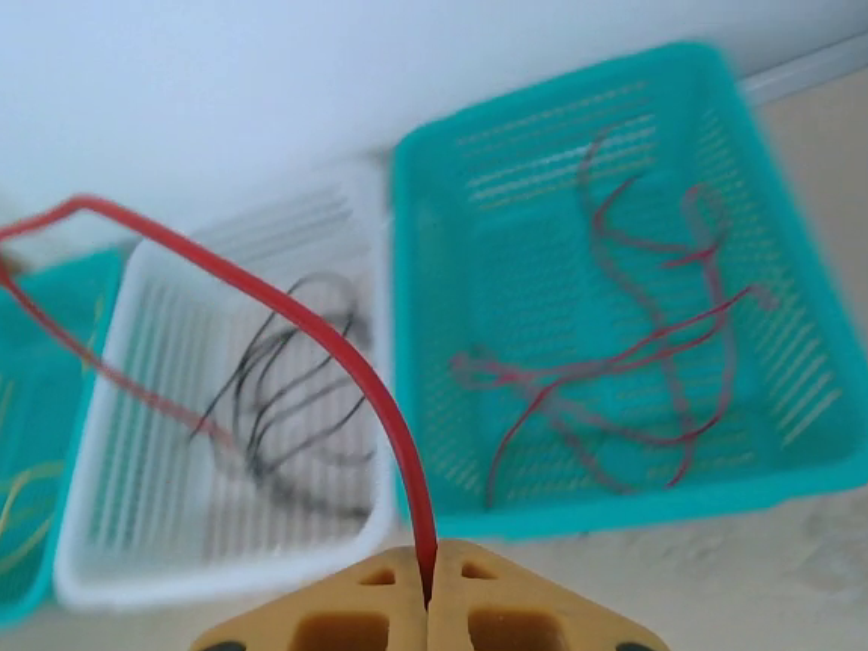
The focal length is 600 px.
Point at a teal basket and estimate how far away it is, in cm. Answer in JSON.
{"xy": [497, 271], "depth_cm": 53.6}
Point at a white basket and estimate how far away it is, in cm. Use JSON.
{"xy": [165, 527], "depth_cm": 49.6}
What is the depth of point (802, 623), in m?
0.345
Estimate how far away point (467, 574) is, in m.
0.083
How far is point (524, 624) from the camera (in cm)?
7.3
